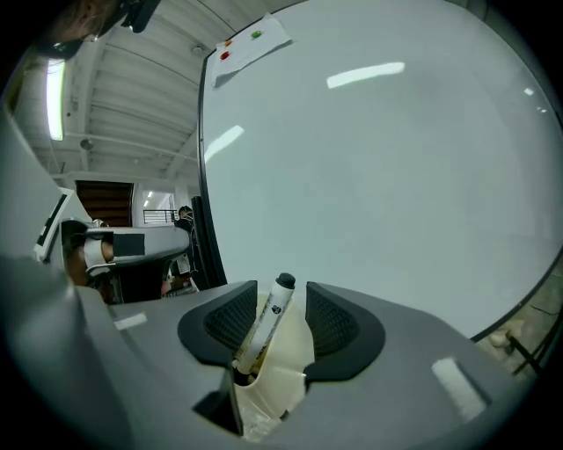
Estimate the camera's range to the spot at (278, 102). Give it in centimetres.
Measured from the camera, the spot at (278, 102) is 13.6 cm away.
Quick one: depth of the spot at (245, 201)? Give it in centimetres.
The estimated depth of the spot at (245, 201) from the camera is 16.1 cm.
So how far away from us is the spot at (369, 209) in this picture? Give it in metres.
The spot at (369, 209) lies at roughly 0.105 m from the camera.
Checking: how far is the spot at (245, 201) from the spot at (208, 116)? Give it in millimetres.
The distance from the spot at (245, 201) to the spot at (208, 116) is 202 mm.
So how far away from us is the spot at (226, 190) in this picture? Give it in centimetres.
The spot at (226, 190) lies at roughly 17.4 cm from the camera.
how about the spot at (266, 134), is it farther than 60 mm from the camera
Yes.
